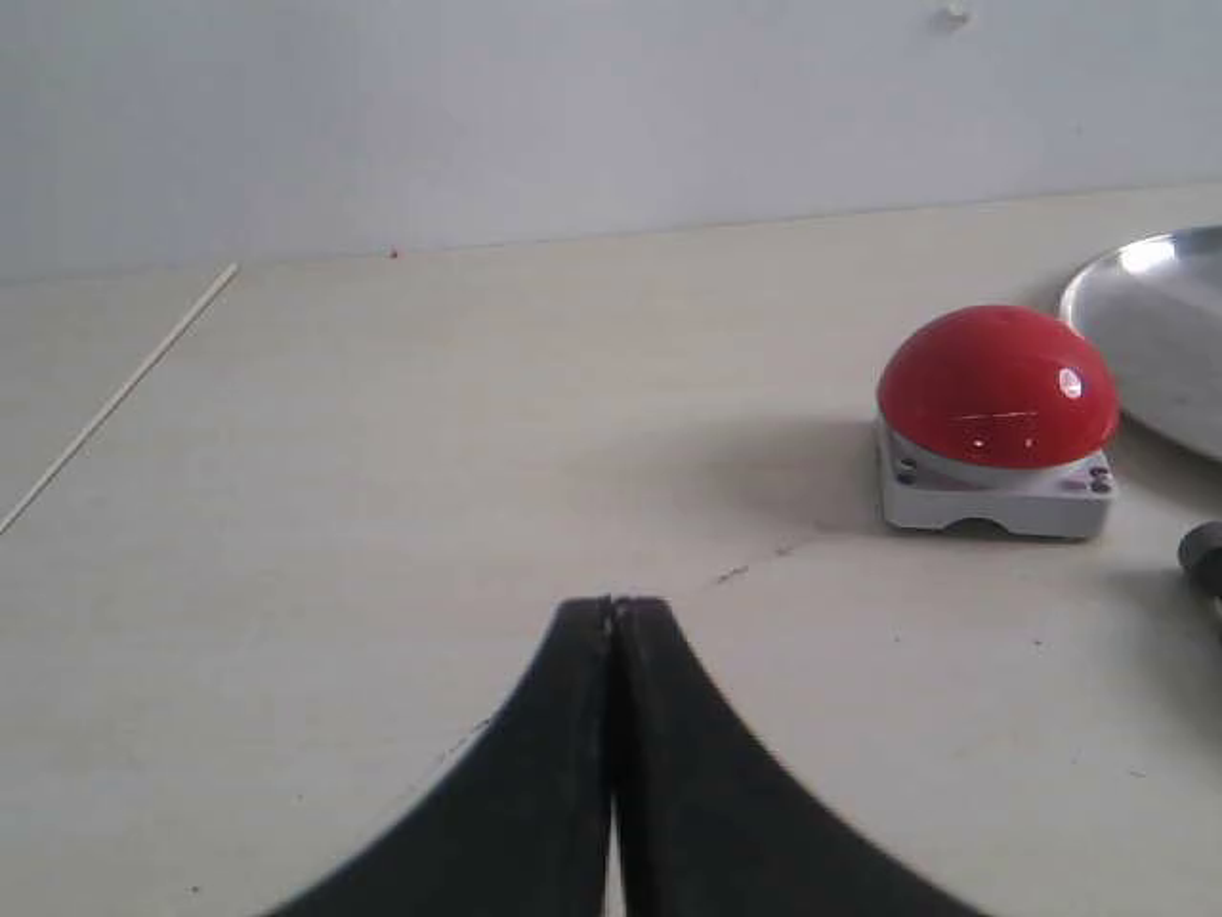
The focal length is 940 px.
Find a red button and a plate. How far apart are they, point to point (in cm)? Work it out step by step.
Red button: pixel (997, 386), depth ≈ 36.0 cm
Plate: pixel (1156, 316), depth ≈ 49.6 cm
Gap across the image ≈ 14.4 cm
Depth gap = 49.6 − 36.0 = 13.6 cm
Straight-line distance = √(gap across the image² + depth gap²) = √(14.4² + 13.6²) = 19.8 cm
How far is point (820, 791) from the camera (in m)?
0.297
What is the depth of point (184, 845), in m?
0.307
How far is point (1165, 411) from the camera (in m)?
0.429
